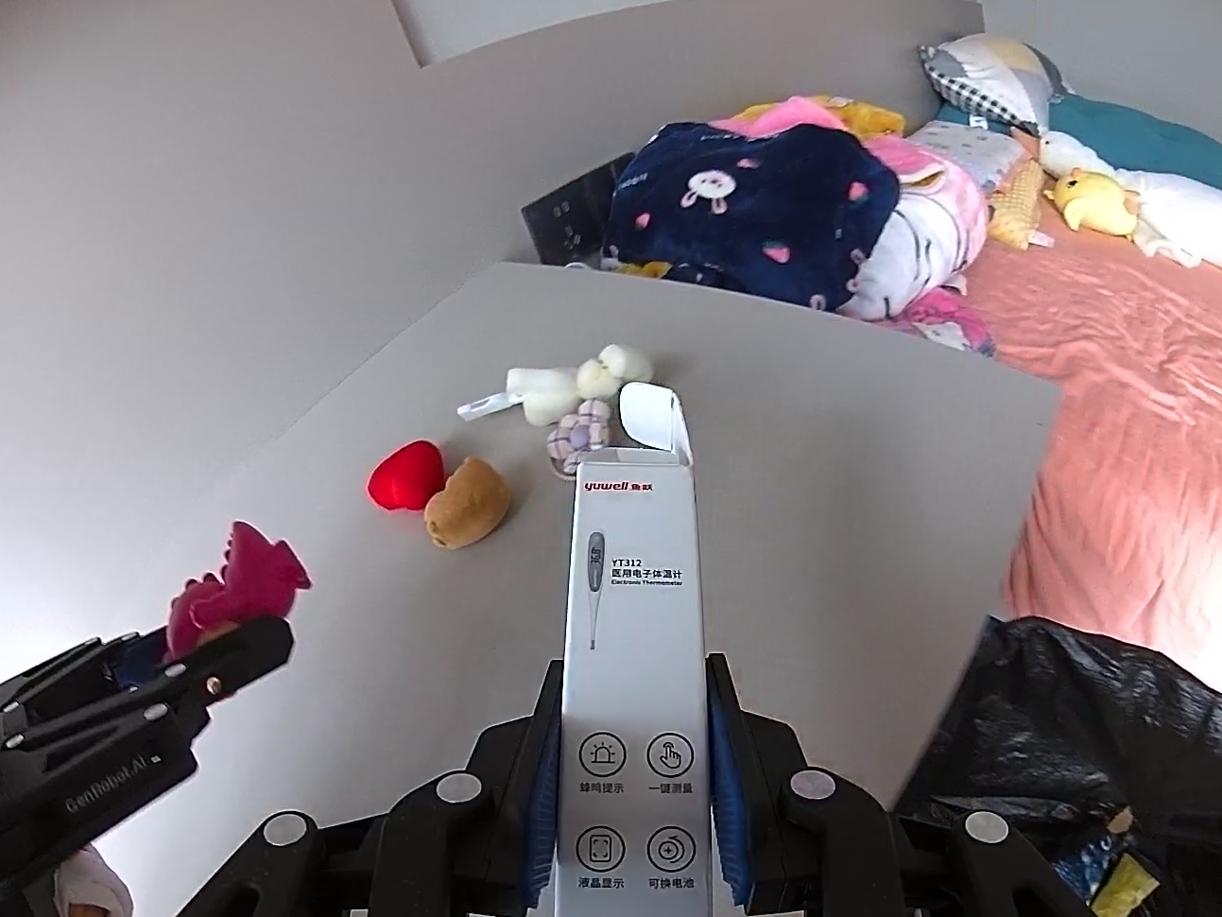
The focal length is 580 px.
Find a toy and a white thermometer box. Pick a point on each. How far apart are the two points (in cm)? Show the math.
Toy: at (472, 505), depth ~ 26.4 cm
White thermometer box: at (634, 773), depth ~ 9.3 cm
Gap across the image ~ 9.4 cm
Depth gap = 26.4 - 9.3 = 17.1 cm
Distance = sqrt(gap across the image**2 + depth gap**2) = sqrt(9.4**2 + 17.1**2) = 19.5 cm
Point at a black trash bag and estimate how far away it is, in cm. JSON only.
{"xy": [1064, 726], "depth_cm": 28.0}
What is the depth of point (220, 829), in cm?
20.5
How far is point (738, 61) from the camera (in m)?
0.610
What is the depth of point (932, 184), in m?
0.596
